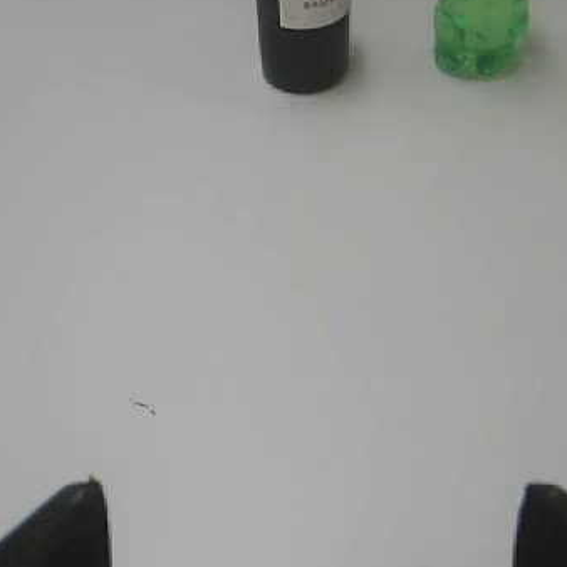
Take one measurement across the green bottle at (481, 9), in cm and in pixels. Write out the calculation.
True size ≈ 5.5 cm
Edges: (438, 3), (528, 17)
Size in the image = √((528 - 438)² + (17 - 3)²) = 91 px
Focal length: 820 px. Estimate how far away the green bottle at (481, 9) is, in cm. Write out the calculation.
Distance = focal length · true size / size in the image = 820 · 5.5 / 91 = 49.6 cm
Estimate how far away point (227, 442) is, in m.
0.362
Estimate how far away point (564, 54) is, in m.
0.543
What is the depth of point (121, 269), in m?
0.432
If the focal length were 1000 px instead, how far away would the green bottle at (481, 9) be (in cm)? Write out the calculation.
Distance = focal length · true size / size in the image = 1000 · 5.5 / 91 = 60.4 cm
